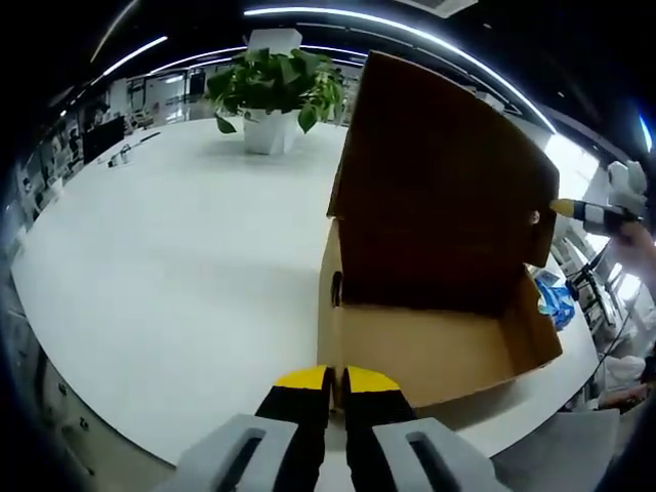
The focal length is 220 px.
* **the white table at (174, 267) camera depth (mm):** 218
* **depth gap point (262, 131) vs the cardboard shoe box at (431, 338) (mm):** 212
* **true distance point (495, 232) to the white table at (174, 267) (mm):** 386
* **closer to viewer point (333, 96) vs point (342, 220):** point (342, 220)
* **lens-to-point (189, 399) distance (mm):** 133
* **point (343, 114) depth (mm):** 2424
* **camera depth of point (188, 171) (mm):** 376
